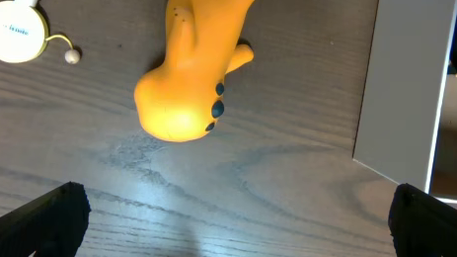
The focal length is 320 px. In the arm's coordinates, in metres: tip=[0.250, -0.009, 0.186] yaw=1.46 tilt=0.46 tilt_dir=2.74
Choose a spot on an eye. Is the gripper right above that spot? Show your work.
Eye: at (217, 108)
Going straight down, the gripper lands at: (206, 130)
Error right in the picture: about 0.008 m
Error up in the picture: about 0.016 m
Picture right, in the arm's axes = (cos(yaw), sin(yaw)) = (cos(1.46), sin(1.46)) = (0.111, 0.994)
Picture up, in the arm's axes = (-sin(yaw), cos(yaw)) = (-0.994, 0.111)
Move = error right * picture right + error up * picture up = 0.008 * (0.111, 0.994) + 0.016 * (-0.994, 0.111) = (-0.015, 0.010) m
New position = tip + move = (0.250, -0.009) + (-0.015, 0.010) = (0.235, 0.001) m
Distance to move = sqrt((-0.015)^2 + 0.010^2) = 0.018 m
Lined up (within 0.02 m)? 0.018 < 0.02, so yes
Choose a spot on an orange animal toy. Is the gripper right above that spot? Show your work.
Orange animal toy: at (180, 88)
Going straight down, the gripper lands at: (206, 130)
Error right in the picture: about -0.019 m
Error up in the picture: about 0.031 m
Picture right, in the arm's axes = (cos(yaw), sin(yaw)) = (cos(1.46), sin(1.46)) = (0.111, 0.994)
Picture up, in the arm's axes = (-sin(yaw), cos(yaw)) = (-0.994, 0.111)
Move = error right * picture right + error up * picture up = -0.019 * (0.111, 0.994) + 0.031 * (-0.994, 0.111) = (-0.033, -0.015) m
New position = tip + move = (0.250, -0.009) + (-0.033, -0.015) = (0.217, -0.024) m
Distance to move = sqrt((-0.033)^2 + (-0.015)^2) = 0.036 m
Lined up (within 0.02 m)? 0.036 >= 0.02, so no
